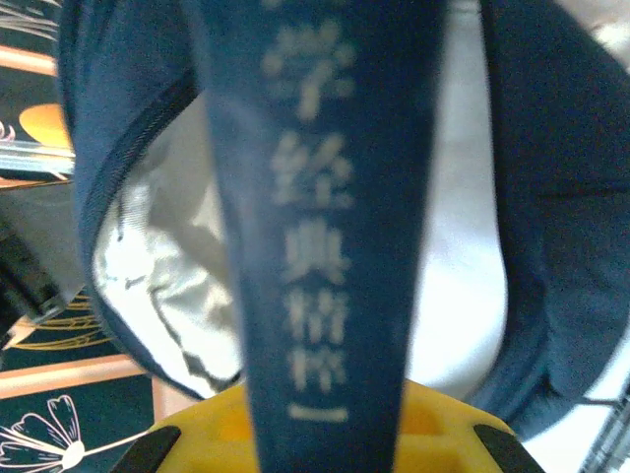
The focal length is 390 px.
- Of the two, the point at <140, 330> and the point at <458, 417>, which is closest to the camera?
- It looks like the point at <458, 417> is nearer.
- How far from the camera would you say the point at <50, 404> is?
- Approximately 0.676 m.
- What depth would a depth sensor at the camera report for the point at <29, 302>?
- I'd estimate 0.182 m.
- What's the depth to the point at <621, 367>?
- 0.212 m, roughly.
